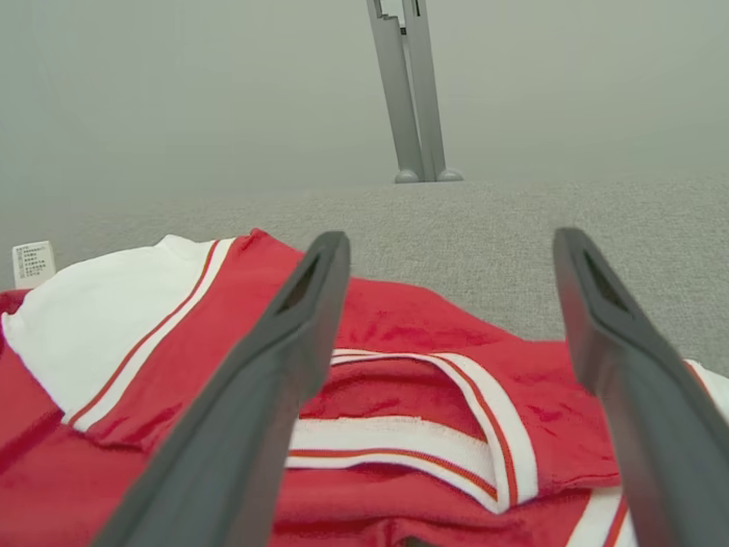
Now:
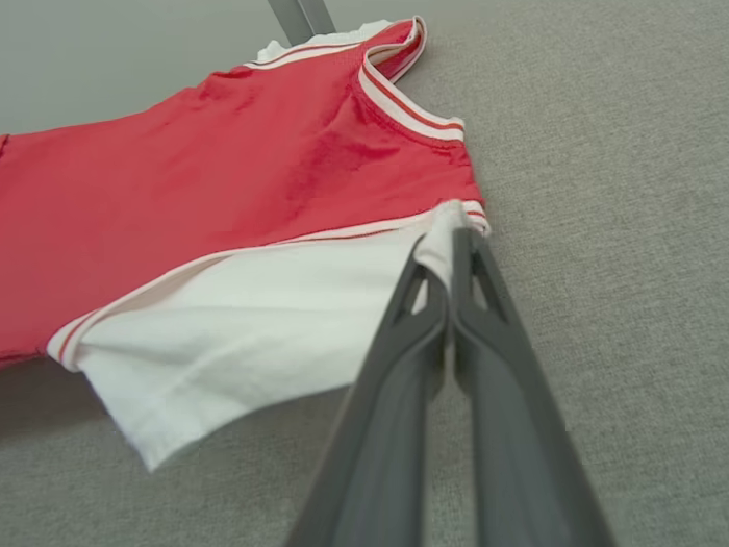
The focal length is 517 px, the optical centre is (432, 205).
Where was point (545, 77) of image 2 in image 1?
[715, 319]
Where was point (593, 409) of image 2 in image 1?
out of view
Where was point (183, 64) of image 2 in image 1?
[289, 147]
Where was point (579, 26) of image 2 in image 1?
out of view
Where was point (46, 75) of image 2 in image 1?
[160, 125]
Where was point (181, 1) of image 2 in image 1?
[307, 93]
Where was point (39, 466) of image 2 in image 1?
out of view
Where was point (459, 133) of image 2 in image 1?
hidden
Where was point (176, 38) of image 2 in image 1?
[291, 123]
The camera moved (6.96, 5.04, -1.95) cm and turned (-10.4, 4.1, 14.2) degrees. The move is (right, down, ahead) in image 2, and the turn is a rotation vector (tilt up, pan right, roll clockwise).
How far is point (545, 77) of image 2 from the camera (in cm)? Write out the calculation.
Same point in image 1: (715, 319)
Lens distortion: small
Without the rotation = (715, 319) rotated by (10.4, -4.1, -14.2) degrees = (673, 157)
Shift in x = 673 − 545 = 128 px
Pixels from centre = 673 − 432 = 241 px
Depth = (focal length × move right − pixels from centre × move ahead) ÷ shift = (517 × 6.96 − 241 × (-1.95)) ÷ 128 = (3598.32 − (-469.95)) ÷ 128 = 4068.27 ÷ 128 = 31.8 cm
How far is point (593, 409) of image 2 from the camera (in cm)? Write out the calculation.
Same point in image 1: out of view, so can't triangulate
Depth by eye ≈ 17.5 cm
